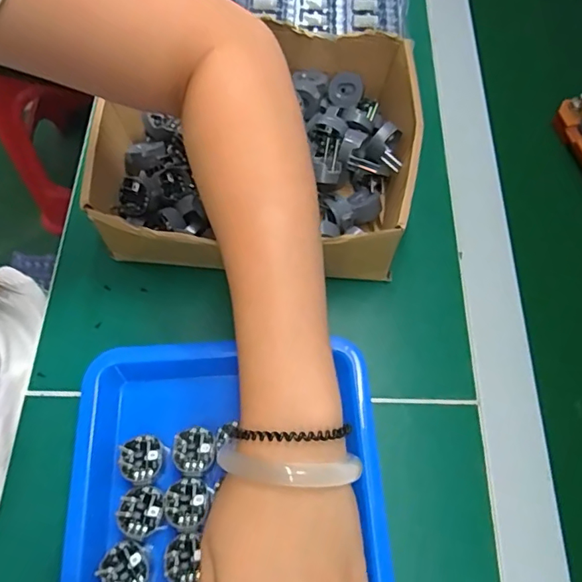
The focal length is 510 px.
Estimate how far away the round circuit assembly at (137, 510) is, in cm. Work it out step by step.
Opposite edges: (139, 486), (139, 541)
Physical span ≈ 3.2 cm
Apparent span = 541 - 486 = 55 px
Distance = focal length · physical span / apparent span = 510 · 3.2 / 55 = 29.7 cm
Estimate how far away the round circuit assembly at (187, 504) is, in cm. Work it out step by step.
Opposite edges: (187, 478), (187, 532)
Physical span ≈ 3.1 cm
Apparent span = 532 - 478 = 54 px
Distance = focal length · physical span / apparent span = 510 · 3.1 / 54 = 29.3 cm
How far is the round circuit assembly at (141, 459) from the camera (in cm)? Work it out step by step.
Opposite edges: (141, 435), (141, 484)
Physical span ≈ 3.0 cm
Apparent span = 484 - 435 = 49 px
Distance = focal length · physical span / apparent span = 510 · 3.0 / 49 = 31.2 cm
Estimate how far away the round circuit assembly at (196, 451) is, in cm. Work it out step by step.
Opposite edges: (195, 426), (195, 477)
Physical span ≈ 3.1 cm
Apparent span = 477 - 426 = 51 px
Distance = focal length · physical span / apparent span = 510 · 3.1 / 51 = 31.0 cm
